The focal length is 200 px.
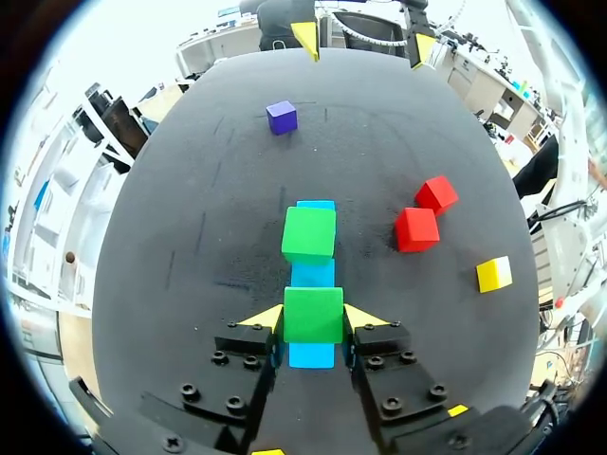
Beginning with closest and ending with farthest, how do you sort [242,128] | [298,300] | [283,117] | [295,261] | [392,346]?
[392,346] < [298,300] < [295,261] < [283,117] < [242,128]

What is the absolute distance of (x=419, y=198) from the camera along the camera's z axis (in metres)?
0.186

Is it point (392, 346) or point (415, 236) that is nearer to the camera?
point (392, 346)

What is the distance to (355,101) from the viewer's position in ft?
0.869

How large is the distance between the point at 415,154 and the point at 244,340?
263 millimetres

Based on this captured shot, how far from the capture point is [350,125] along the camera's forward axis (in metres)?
0.239

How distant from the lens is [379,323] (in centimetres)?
7.9

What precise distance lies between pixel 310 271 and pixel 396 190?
0.132 m

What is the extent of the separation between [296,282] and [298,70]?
421 millimetres

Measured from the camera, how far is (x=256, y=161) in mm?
216

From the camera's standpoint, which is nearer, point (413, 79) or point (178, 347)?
point (178, 347)

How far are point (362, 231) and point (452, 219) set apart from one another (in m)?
0.112

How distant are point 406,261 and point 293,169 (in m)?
0.150

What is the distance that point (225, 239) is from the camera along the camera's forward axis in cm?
18.0

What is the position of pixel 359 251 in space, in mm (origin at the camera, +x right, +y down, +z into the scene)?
(42, 18, 174)

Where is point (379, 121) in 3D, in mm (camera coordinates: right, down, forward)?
(97, -158, 244)

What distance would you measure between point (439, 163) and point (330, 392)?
0.287 meters

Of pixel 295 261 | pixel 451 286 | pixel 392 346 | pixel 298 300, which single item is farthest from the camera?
pixel 451 286

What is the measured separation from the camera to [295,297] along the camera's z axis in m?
0.100

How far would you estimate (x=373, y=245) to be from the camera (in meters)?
0.176

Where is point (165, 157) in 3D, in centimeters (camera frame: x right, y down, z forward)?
(-22.8, -11.5, 23.3)

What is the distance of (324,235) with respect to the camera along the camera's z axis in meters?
0.116

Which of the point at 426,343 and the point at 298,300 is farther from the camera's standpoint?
the point at 426,343
